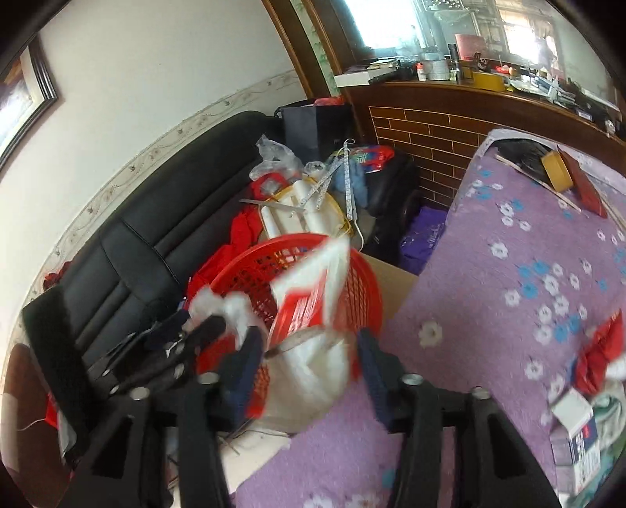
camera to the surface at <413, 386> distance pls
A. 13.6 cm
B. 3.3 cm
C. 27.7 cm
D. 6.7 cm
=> D
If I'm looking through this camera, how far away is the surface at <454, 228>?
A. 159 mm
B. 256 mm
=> B
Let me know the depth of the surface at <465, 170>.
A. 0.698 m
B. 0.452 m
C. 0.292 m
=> A
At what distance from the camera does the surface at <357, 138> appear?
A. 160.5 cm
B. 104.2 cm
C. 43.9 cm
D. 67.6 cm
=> B
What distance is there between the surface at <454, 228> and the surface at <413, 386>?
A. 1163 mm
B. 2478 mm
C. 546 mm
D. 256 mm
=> D
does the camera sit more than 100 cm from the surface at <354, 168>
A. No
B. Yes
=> A
